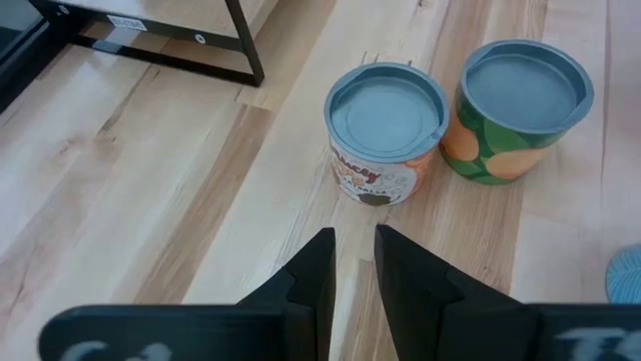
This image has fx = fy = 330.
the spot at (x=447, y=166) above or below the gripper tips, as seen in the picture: above
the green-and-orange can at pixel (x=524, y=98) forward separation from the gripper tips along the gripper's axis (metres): 0.083
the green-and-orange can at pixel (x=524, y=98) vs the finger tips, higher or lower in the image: higher
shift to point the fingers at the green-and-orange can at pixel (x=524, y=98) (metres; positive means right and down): [0.098, -0.039]
